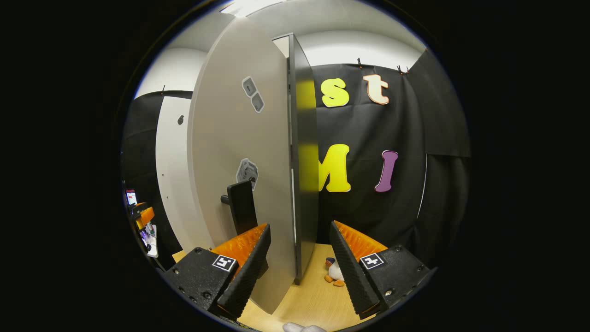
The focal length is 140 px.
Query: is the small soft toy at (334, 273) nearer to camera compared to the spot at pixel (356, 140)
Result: Yes.
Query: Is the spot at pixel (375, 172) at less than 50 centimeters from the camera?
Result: No.
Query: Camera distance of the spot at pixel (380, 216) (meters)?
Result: 0.732 meters.
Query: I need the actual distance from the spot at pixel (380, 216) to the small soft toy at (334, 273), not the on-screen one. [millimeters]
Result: 533 millimeters.
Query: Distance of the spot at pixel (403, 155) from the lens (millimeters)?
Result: 615 millimeters.
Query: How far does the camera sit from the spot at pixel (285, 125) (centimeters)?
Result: 28.8 centimeters.
